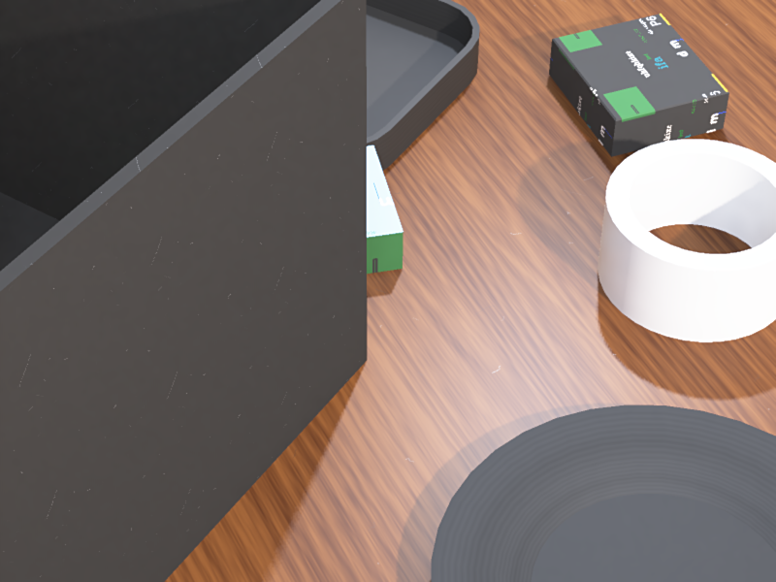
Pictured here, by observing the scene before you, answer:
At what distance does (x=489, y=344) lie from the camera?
34.00 inches

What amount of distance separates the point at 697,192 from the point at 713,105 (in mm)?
79

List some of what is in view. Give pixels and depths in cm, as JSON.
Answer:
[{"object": "box", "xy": [637, 84], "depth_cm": 97.2}]

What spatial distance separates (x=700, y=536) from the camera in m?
0.774

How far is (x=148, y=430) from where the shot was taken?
0.694 metres

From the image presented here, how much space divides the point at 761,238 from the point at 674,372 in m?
0.101

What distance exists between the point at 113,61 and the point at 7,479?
261 millimetres

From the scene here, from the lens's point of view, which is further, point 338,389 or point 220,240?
point 338,389

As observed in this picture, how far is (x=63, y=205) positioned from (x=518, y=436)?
0.277 m

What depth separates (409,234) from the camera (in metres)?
0.921

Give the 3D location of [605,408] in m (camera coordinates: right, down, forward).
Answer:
(0.100, 0.054, 0.812)

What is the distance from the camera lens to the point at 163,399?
2.279 ft

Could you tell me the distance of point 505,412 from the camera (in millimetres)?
831

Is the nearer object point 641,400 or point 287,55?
point 287,55

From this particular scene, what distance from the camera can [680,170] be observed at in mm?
902

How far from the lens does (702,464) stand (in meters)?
0.796

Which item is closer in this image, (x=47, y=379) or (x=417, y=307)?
(x=47, y=379)

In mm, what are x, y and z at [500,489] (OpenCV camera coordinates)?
(50, 88, 780)
